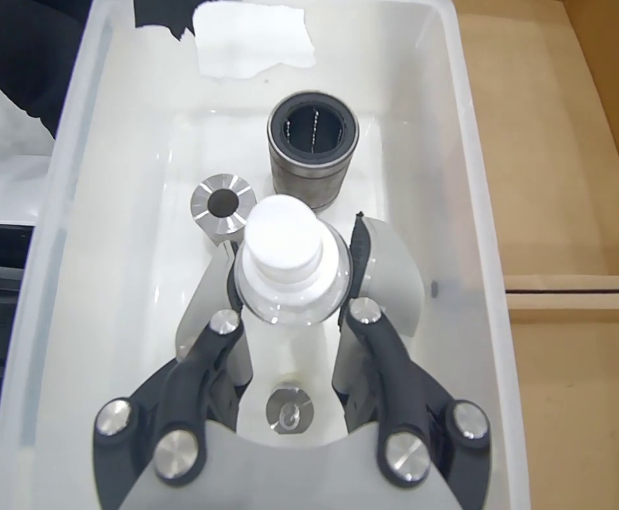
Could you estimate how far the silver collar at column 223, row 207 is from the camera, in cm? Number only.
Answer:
18.3
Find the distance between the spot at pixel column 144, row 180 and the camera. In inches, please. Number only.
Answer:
9.0
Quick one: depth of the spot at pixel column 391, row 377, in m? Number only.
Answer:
0.074
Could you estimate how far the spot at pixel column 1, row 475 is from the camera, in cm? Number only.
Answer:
11.1
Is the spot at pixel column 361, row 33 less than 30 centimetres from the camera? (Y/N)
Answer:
Y
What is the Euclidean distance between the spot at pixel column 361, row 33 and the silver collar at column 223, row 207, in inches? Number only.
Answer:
5.3
